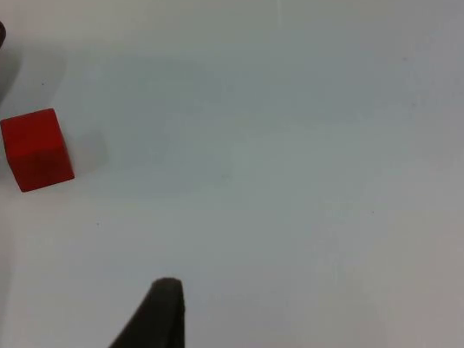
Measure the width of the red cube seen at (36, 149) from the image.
Just about 50 millimetres.
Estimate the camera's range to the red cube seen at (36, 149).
Its depth is about 455 millimetres.
